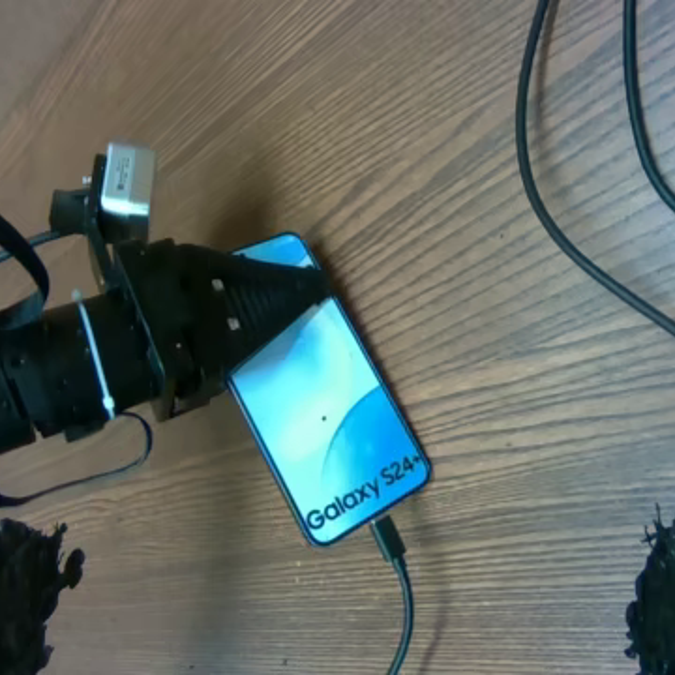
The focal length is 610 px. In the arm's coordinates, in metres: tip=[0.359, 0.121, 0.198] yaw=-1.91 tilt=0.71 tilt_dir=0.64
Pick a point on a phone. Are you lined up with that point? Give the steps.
Phone: pixel (342, 449)
Going straight down, the gripper lands at: (634, 392)
Offset right in the picture ~ -0.134 m
Offset up in the picture ~ -0.038 m
Picture right, in the arm's axes = (cos(yaw), sin(yaw)) = (cos(-1.91), sin(-1.91)) = (-0.333, -0.943)
Picture up, in the arm's axes = (-sin(yaw), cos(yaw)) = (0.943, -0.333)
Move = offset right * picture right + offset up * picture up = -0.134 * (-0.333, -0.943) + (-0.038) * (0.943, -0.333) = (0.009, 0.139) m
Goal = tip + move = (0.359, 0.121) + (0.009, 0.139) = (0.368, 0.260) m
Distance to move = sqrt(0.009**2 + 0.139**2) = 0.139 m
Lined up (within 0.02 m)? 0.139 >= 0.02, so no
